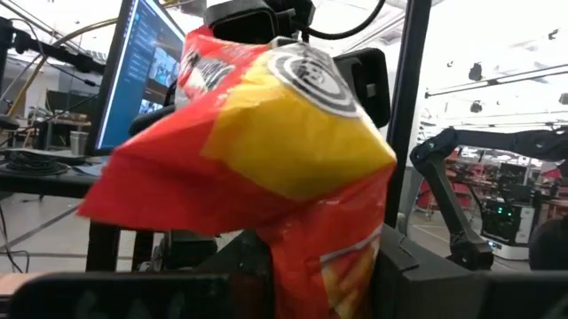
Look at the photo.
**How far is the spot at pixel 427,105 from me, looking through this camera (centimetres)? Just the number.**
384.2

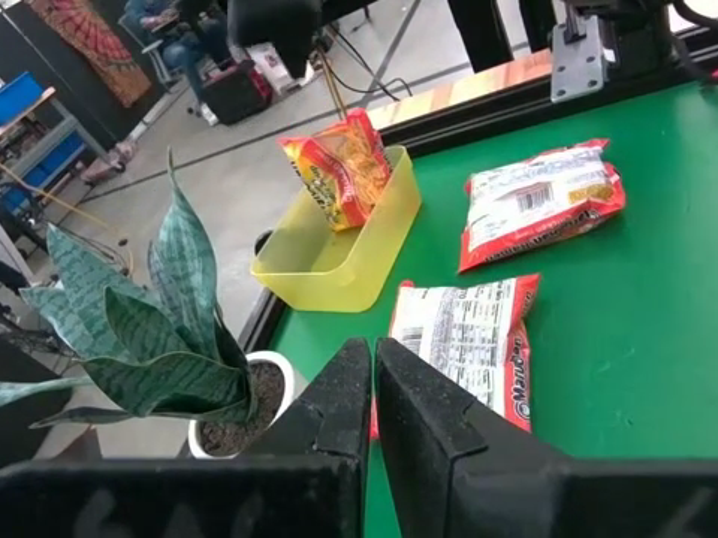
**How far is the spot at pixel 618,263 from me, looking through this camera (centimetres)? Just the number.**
37.6

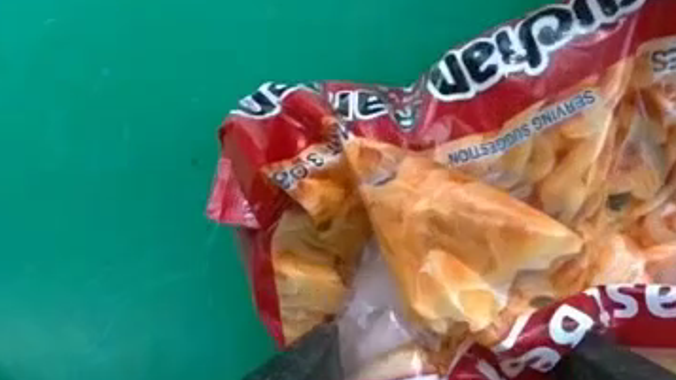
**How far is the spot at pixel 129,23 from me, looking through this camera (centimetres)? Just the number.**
13.0

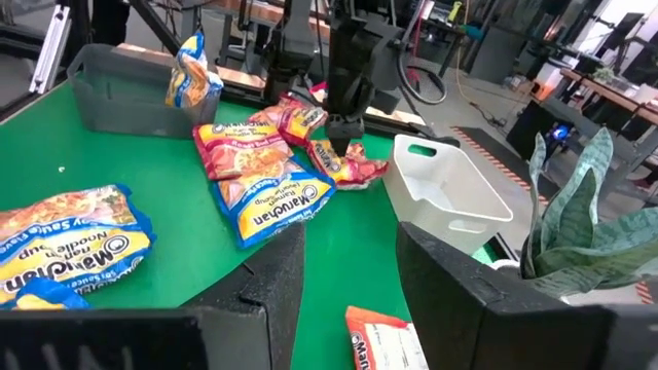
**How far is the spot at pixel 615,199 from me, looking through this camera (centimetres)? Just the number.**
313.0

